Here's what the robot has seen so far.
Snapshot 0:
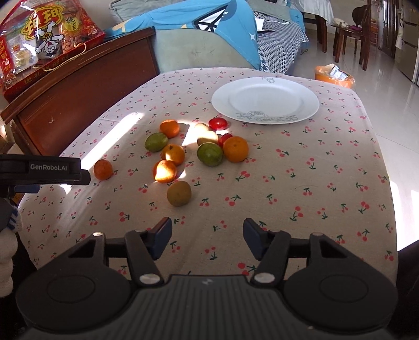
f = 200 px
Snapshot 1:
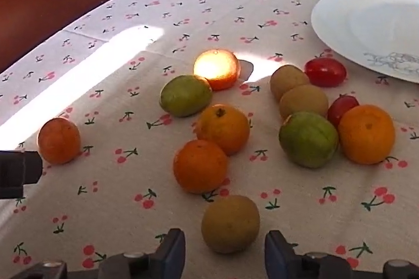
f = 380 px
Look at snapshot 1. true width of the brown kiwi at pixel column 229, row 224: 3 cm
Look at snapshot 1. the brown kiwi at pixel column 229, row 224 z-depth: 17 cm
